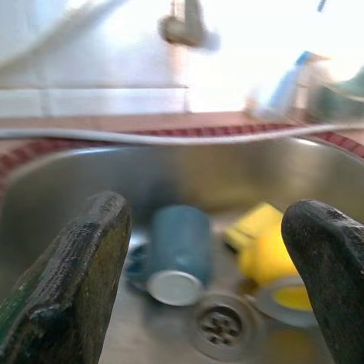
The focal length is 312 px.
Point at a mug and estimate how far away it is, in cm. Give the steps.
Pixel: (180, 247)
Endpoints: (152, 296), (204, 213)
Size in pixels = sqrt((204 - 152)**2 + (296 - 213)**2) = 98 px
True size ~ 11.1 cm
Depth = focal length * true size / size in pixels = 312 * 11.1 / 98 = 35.3 cm
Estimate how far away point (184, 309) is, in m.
0.344
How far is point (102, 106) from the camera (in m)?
0.399
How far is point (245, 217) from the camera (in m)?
0.444
